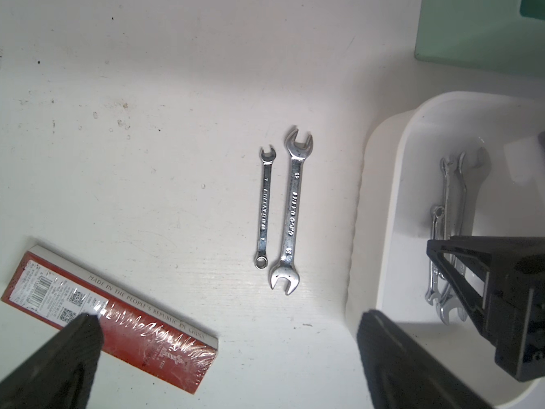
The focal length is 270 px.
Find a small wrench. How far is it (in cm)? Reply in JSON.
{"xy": [267, 158], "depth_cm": 26.1}
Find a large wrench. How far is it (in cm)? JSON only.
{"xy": [283, 270], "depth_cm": 27.0}
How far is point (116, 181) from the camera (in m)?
0.251
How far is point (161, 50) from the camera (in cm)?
24.5
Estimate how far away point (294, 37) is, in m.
0.255
